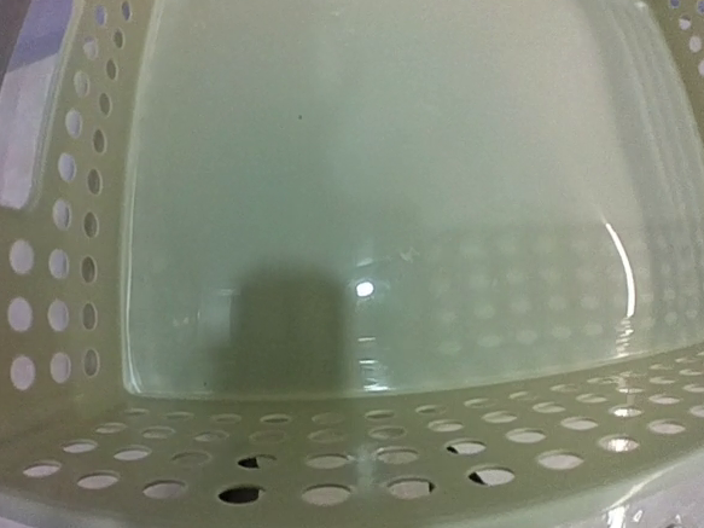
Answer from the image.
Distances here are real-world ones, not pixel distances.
Question: How distant is point (273,184) from point (63,400)?
Answer: 3.8 inches

Question: point (262,250) further from lens than point (378,494)
Return a boolean.
Answer: True

Question: what is distance of point (273,184) to the camera
Answer: 5.4 inches

Question: Depth-wise, which is further back, point (617,479) or point (63,400)?
Answer: Point (63,400)

Question: Range to point (80,177)?
Answer: 4.2 inches

Question: How far off is point (467,255) from whoever took this picture?
Answer: 5.4 inches

Question: Give an estimate of the distance between point (467,255) and point (80,177).
Answer: 5.1 inches

Question: Report the point-to-point distance between point (262,250) and point (617,479).
Answer: 4.7 inches

